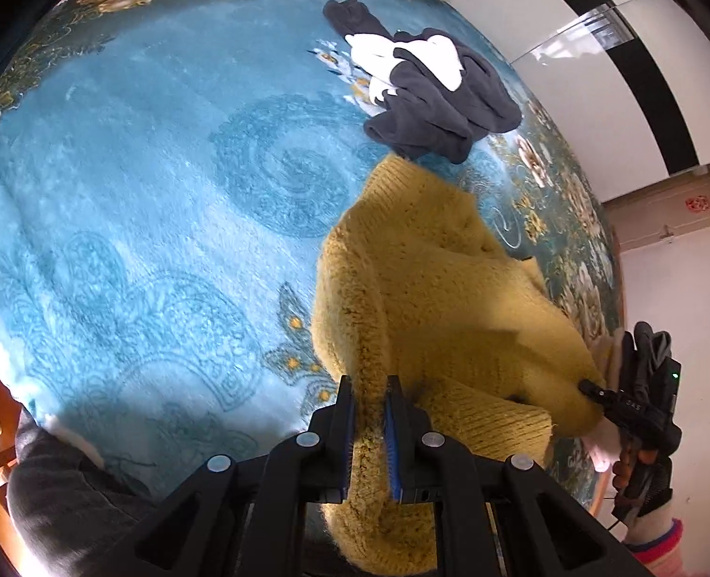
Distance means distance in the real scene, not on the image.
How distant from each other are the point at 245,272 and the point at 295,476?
0.160 m

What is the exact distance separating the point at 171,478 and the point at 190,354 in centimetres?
8.8

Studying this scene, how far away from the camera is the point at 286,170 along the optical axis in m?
0.231

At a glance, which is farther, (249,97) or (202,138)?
(249,97)

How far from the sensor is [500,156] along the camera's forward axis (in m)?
0.470

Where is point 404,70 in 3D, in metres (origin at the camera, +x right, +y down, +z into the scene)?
(0.054, -0.250, 0.260)

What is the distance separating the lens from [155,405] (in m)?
0.144

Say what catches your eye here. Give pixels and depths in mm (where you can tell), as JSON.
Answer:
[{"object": "yellow knitted sweater", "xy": [436, 277]}, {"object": "blue floral blanket", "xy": [149, 188], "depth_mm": 170}]

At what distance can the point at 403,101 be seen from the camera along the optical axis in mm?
259

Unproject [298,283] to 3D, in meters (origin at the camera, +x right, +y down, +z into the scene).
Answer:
(-0.041, -0.004, 0.211)

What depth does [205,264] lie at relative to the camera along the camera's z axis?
181 millimetres

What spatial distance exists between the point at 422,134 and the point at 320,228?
150mm

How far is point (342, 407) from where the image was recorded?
92 mm

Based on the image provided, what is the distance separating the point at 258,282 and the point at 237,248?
29 mm

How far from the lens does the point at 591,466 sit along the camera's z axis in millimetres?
456

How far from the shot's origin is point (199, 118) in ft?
0.662

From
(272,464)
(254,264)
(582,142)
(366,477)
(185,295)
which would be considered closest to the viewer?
(272,464)

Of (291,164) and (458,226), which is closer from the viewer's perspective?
(291,164)
